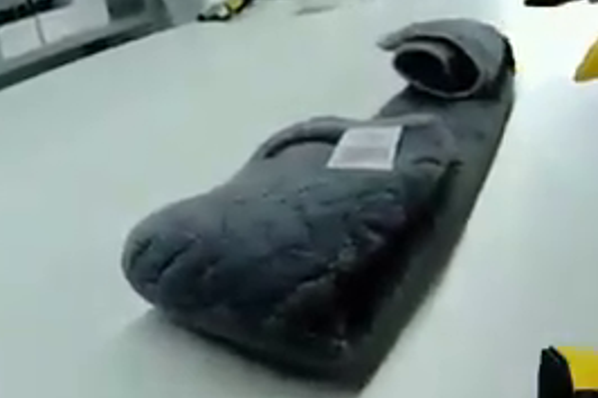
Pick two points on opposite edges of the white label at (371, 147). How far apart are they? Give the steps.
True span: about 3.0 cm
Edge pixels: (336, 147), (396, 147)
Span in pixels = 396 - 336 = 60 px
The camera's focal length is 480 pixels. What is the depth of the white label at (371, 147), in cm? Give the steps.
Distance = focal length * true span / span in pixels = 480 * 3.0 / 60 = 24.0 cm
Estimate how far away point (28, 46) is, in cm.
206.1
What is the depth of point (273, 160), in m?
0.240
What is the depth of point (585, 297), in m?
0.167
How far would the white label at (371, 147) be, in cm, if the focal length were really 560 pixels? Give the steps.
Distance = focal length * true span / span in pixels = 560 * 3.0 / 60 = 28.0 cm
